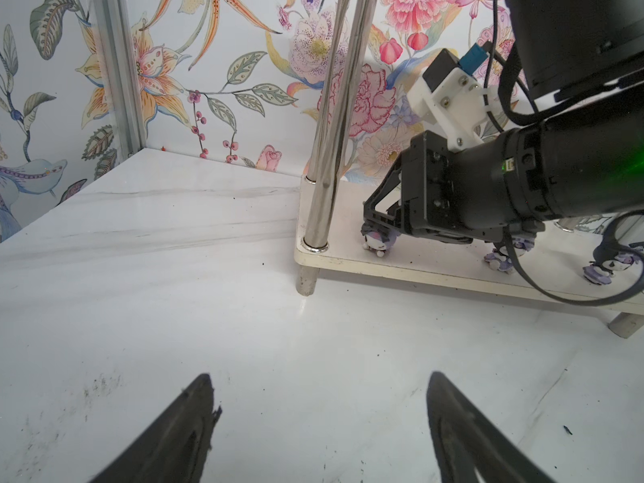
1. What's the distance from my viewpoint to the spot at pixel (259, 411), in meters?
0.221 meters or so.
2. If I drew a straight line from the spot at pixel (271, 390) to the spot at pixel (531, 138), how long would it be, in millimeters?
Straight line: 254 millimeters.
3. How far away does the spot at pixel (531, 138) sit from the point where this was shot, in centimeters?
About 15.7 centimeters from the camera.
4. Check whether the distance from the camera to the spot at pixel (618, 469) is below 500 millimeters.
Yes.
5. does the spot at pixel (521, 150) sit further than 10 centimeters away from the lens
Yes.
